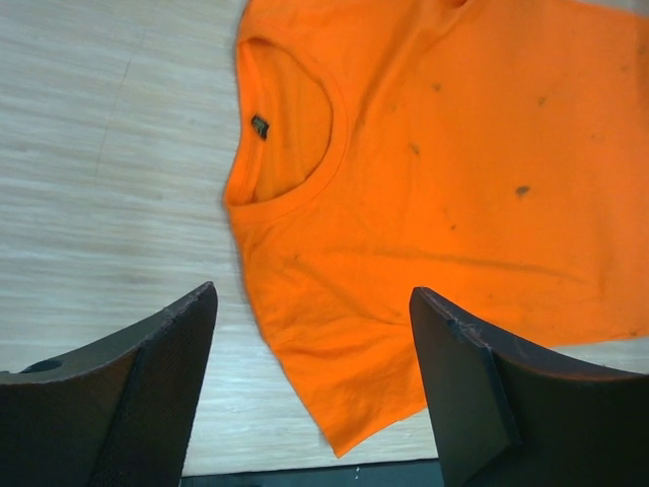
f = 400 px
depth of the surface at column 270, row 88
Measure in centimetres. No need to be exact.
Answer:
36 centimetres
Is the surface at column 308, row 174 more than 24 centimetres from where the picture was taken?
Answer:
yes
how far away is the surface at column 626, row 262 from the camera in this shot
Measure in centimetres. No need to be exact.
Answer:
50 centimetres
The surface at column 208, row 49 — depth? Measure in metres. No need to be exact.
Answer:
0.35 metres
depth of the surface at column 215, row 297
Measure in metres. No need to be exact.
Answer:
0.15 metres
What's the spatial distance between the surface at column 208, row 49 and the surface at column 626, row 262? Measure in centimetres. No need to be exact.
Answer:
55 centimetres
